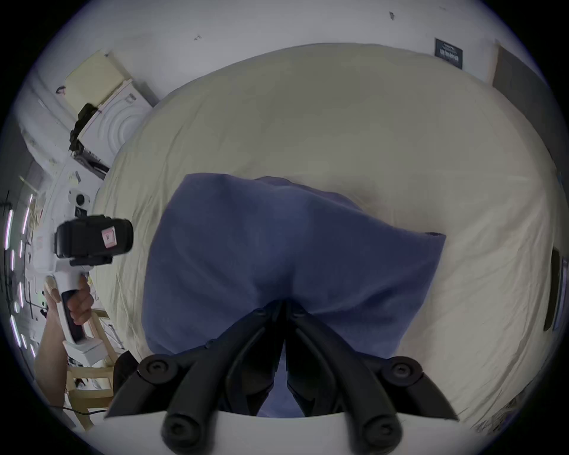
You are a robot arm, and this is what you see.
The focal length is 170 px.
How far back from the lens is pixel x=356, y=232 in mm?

111 mm.

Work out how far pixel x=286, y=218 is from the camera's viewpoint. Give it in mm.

122 mm.

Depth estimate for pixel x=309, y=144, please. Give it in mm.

171 mm.

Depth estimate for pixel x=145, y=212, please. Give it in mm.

226 mm.

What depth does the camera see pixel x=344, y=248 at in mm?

110 mm.

